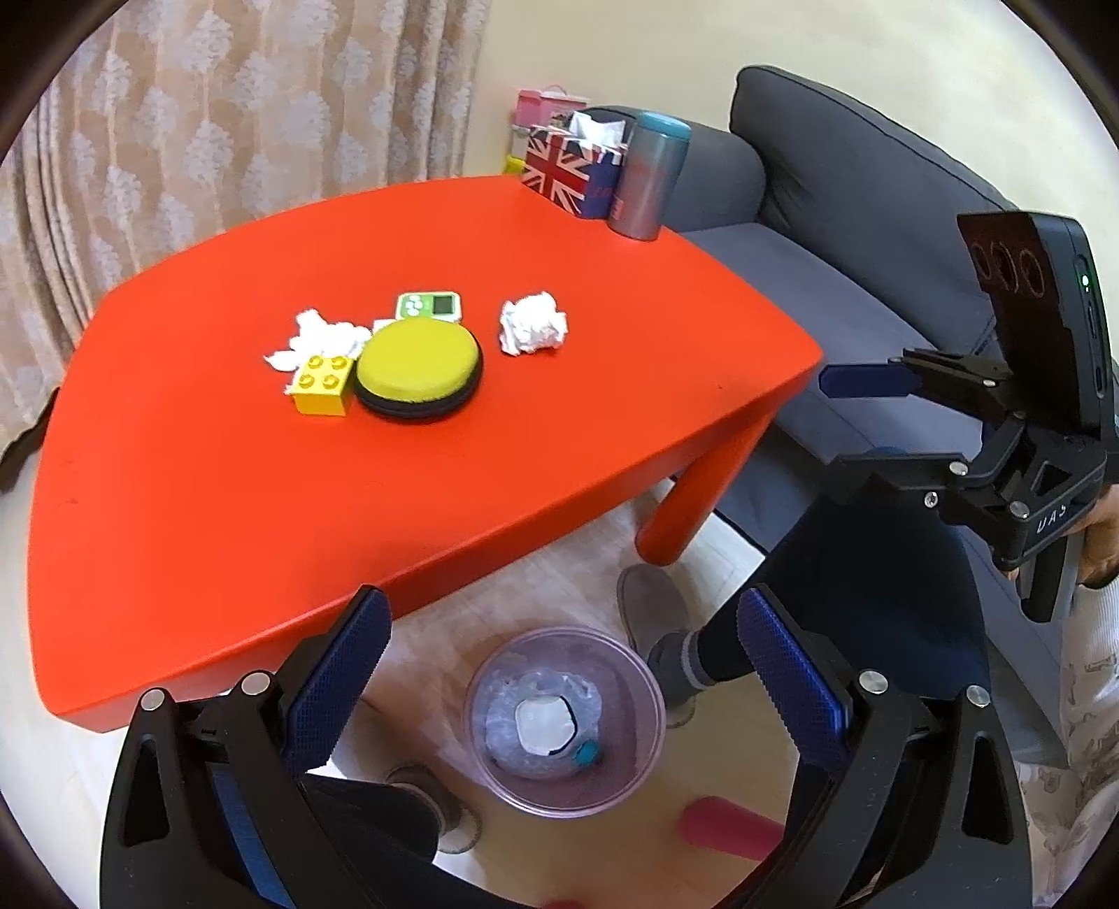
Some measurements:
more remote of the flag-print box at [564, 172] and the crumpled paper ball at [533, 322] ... flag-print box
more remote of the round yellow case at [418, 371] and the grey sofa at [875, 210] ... grey sofa
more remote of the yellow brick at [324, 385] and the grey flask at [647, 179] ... grey flask
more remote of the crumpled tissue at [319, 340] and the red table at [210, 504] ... crumpled tissue
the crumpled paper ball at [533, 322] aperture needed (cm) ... 4
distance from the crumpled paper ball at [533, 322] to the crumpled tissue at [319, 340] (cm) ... 14
